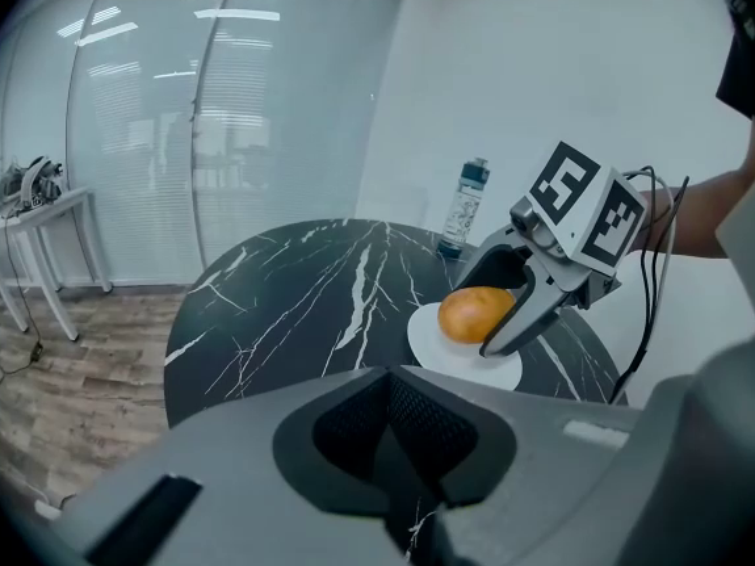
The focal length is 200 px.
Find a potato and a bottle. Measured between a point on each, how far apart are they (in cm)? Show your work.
Potato: at (475, 315), depth ≈ 17.5 cm
Bottle: at (465, 208), depth ≈ 48.5 cm
Gap across the image ≈ 22.7 cm
Depth gap = 48.5 − 17.5 = 31.0 cm
Straight-line distance = √(gap across the image² + depth gap²) = √(22.7² + 31.0²) = 38.4 cm
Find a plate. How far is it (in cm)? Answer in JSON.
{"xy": [456, 363], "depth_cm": 20.5}
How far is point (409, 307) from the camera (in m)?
0.29
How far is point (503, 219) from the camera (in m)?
0.72
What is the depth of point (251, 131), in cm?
89.9
